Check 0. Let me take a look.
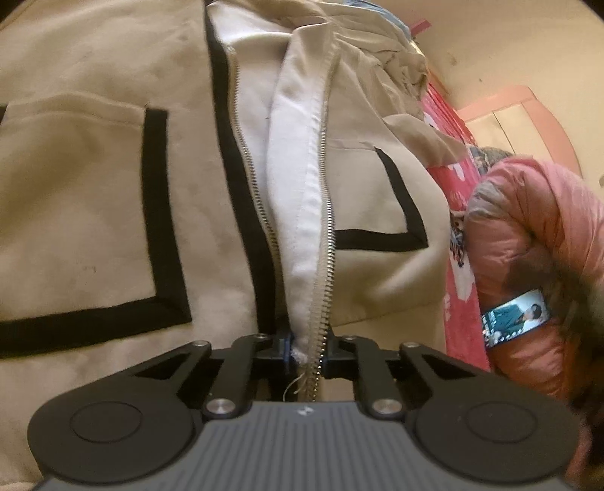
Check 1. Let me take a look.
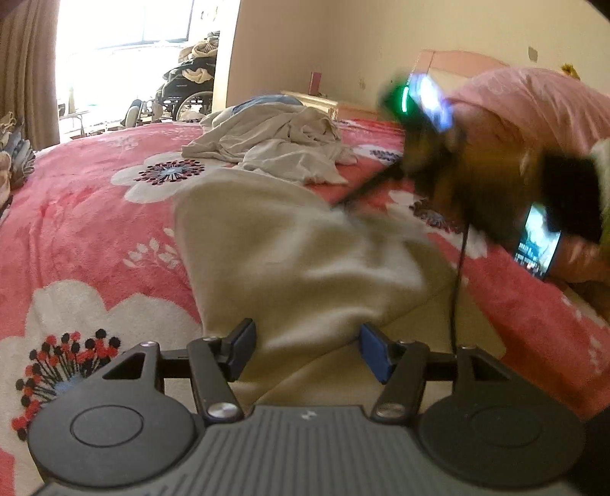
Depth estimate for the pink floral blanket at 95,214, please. 32 cm.
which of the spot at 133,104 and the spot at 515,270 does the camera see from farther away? The spot at 133,104.
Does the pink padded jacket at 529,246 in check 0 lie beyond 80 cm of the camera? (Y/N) N.
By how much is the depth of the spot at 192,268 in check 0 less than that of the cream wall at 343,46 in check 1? 153 cm.
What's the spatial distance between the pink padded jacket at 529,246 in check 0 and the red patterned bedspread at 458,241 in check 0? 15 cm.
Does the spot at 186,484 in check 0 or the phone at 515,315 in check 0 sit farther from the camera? The phone at 515,315 in check 0.
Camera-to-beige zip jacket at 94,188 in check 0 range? 10 cm.
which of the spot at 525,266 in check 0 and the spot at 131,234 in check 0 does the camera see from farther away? The spot at 525,266 in check 0.
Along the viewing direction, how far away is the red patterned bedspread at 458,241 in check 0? 46 cm.
